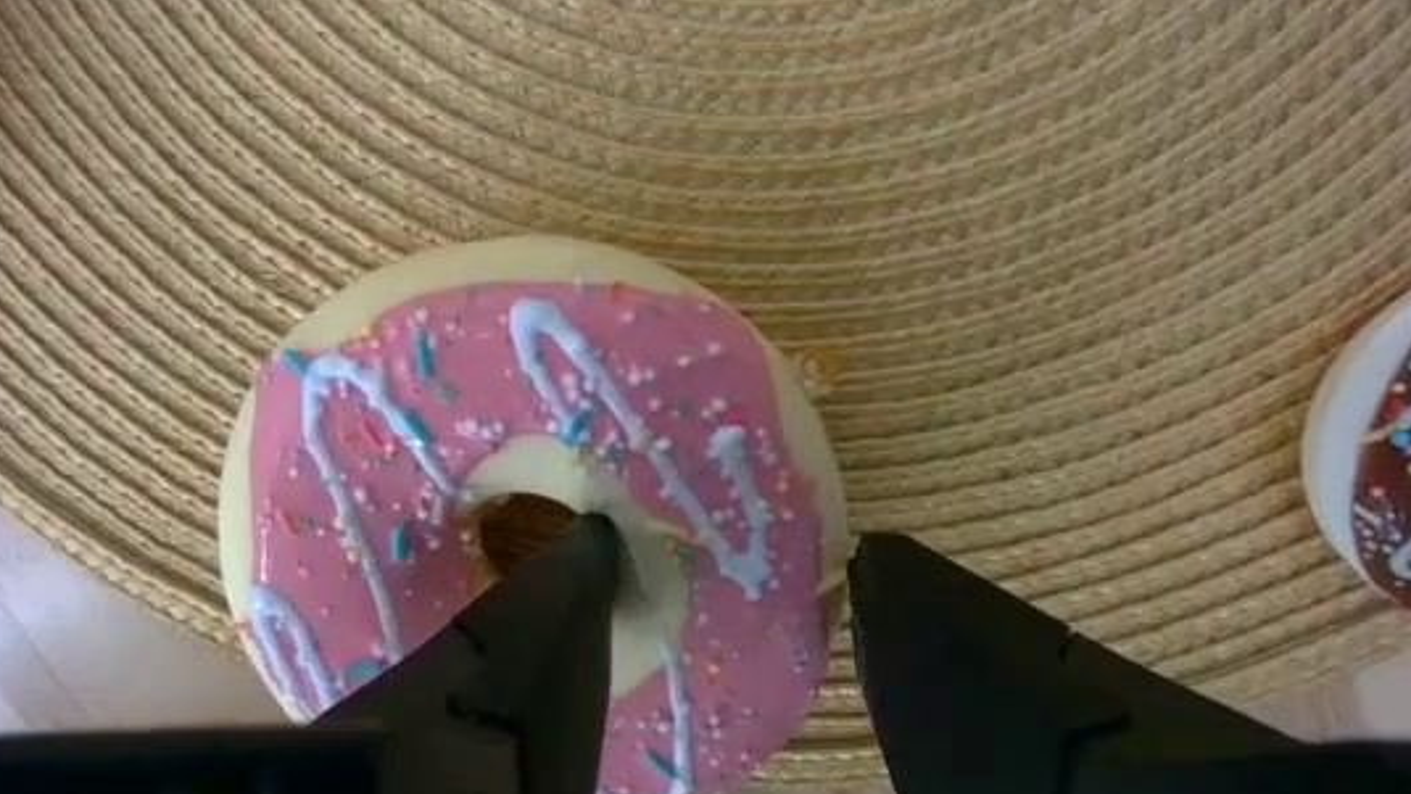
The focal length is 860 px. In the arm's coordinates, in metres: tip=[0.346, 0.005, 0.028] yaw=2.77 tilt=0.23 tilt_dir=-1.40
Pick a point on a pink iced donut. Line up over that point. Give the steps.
Pink iced donut: pixel (526, 494)
Going straight down, the gripper lands at: (742, 558)
Gap right in the image ≈ -0.026 m
Gap up in the image ≈ 0.009 m
Image right, in the arm's axes = (cos(yaw), sin(yaw)) = (cos(2.77), sin(2.77)) = (-0.932, 0.363)
Image up, in the arm's axes = (-sin(yaw), cos(yaw)) = (-0.363, -0.932)
Move = gap right · image right + gap up · image up = -0.026 · (-0.932, 0.363) + 0.009 · (-0.363, -0.932) = (0.021, -0.018) m
New position = tip + move = (0.346, 0.005) + (0.021, -0.018) = (0.367, -0.013) m
Distance to move = √(0.021² + (-0.018)²) = 0.028 m
Lined up before the move (within 0.02 m)? 0.028 ≥ 0.02, so no
